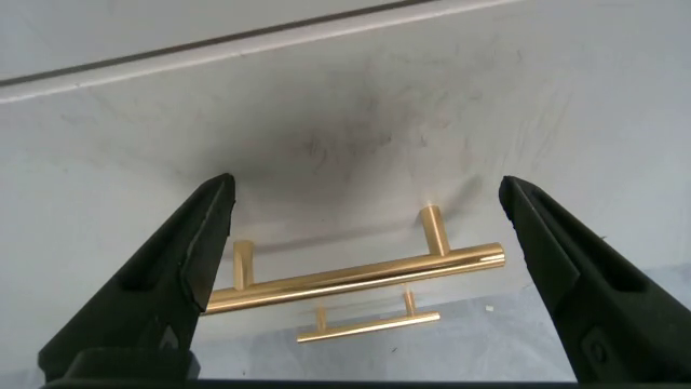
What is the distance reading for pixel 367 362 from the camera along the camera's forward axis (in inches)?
22.84

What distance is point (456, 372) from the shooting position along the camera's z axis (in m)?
0.553

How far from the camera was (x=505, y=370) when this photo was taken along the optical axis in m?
0.542

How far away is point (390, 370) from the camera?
0.568 m

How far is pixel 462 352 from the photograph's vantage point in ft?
1.846

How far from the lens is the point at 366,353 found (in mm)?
586

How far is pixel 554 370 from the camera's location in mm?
532

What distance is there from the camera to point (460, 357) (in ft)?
1.839

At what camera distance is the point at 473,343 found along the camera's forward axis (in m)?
0.565
